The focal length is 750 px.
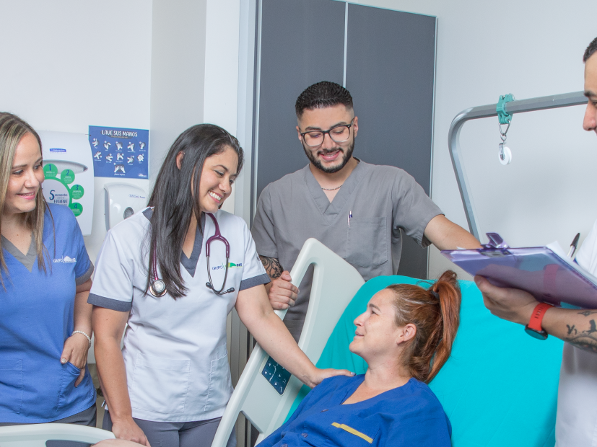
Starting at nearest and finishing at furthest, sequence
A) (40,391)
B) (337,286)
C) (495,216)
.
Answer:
(40,391)
(337,286)
(495,216)

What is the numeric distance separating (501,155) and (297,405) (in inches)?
33.6

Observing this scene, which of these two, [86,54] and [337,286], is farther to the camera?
[86,54]

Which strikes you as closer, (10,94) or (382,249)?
(382,249)

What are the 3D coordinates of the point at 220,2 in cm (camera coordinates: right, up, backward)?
(-28, 80, -274)

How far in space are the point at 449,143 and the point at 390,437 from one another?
0.98 m

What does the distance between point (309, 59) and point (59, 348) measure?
5.21 feet

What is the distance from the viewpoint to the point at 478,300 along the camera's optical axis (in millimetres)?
1819

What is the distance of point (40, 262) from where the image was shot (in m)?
1.59

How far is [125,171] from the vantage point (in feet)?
9.88

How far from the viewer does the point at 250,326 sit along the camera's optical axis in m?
1.84

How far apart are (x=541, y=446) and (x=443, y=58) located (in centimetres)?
195

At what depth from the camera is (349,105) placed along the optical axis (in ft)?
7.33

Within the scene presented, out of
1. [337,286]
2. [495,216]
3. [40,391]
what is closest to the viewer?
[40,391]

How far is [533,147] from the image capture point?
2546 millimetres

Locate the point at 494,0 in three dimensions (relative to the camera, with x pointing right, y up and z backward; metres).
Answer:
(0.74, 0.84, -2.79)

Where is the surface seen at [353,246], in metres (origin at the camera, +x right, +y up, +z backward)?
(0.17, -0.07, -2.31)

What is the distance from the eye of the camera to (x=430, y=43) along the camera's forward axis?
3051mm

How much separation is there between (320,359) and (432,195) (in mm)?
1278

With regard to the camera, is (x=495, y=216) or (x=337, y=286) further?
(x=495, y=216)

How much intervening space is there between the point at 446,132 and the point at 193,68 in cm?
102

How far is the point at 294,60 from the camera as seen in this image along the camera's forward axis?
9.09ft

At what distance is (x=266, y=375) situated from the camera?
73.7 inches
